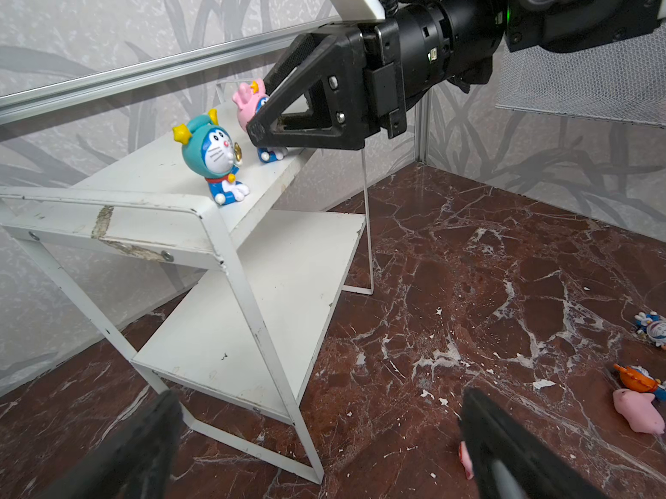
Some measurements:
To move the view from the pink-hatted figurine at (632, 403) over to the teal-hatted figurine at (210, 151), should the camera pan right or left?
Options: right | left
left

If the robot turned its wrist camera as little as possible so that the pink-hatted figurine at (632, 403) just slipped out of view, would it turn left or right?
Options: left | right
left

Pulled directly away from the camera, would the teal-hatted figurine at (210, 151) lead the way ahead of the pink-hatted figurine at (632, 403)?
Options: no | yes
no

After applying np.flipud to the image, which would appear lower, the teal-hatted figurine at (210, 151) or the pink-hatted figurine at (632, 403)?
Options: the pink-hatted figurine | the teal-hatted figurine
the teal-hatted figurine

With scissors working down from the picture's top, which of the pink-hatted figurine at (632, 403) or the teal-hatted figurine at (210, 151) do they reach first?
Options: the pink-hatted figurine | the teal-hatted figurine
the teal-hatted figurine

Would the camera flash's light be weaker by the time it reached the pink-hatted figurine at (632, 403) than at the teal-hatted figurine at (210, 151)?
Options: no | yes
yes

